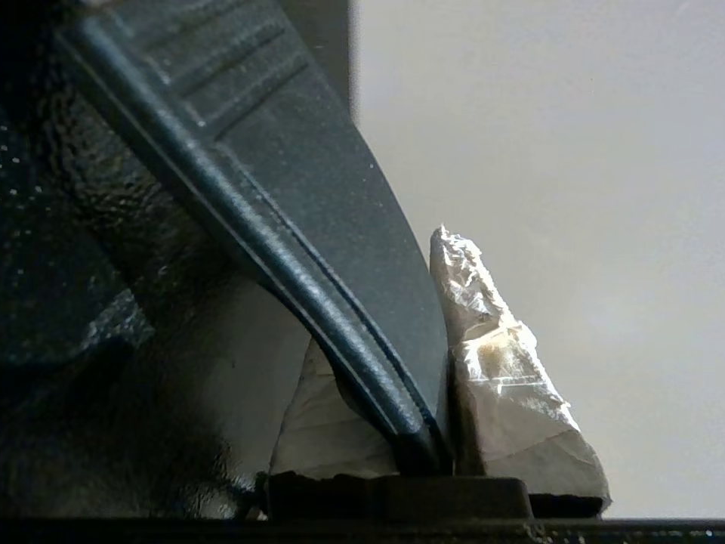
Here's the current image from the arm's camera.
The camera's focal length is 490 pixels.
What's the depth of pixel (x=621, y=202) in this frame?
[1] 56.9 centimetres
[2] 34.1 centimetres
[2]

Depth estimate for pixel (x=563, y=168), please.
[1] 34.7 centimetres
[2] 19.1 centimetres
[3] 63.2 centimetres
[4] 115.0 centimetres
[1]

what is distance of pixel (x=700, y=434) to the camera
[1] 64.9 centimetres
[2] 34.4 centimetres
[2]

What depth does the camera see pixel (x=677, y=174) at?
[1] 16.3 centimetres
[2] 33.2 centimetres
[2]

